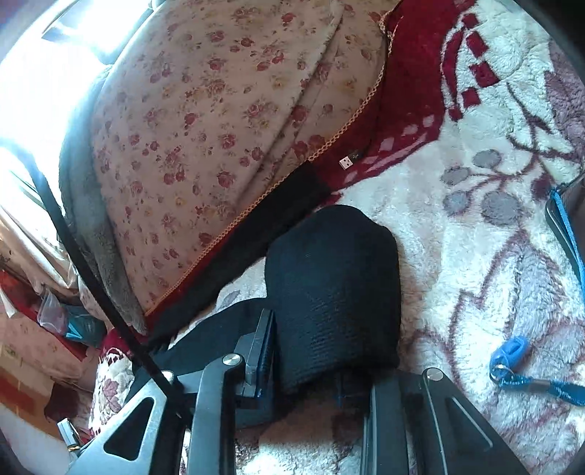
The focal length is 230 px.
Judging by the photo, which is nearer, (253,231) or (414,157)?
(414,157)

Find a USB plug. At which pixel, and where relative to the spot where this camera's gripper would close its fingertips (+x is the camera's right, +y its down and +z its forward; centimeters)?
(349, 161), offset (6.3, -15.1, 11.0)

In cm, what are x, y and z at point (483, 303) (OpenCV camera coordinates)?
(8.4, 1.9, 7.2)

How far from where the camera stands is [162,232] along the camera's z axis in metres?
0.40

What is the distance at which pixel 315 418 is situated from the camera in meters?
0.10

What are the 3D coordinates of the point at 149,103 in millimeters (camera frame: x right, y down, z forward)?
(-283, -306, 292)

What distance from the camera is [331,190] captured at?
9.04 inches

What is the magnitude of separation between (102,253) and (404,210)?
0.66 m

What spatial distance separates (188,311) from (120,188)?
343 millimetres

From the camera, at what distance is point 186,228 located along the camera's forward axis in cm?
38.1

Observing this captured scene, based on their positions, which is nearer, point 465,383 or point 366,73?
point 465,383

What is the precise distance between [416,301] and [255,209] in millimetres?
267

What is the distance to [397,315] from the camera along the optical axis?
94 millimetres

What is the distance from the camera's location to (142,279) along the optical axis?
474mm

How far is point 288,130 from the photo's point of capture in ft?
0.92

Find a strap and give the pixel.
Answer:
[512, 354]

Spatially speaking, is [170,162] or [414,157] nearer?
[414,157]

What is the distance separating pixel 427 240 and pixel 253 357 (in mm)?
109

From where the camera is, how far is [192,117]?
1.013 ft
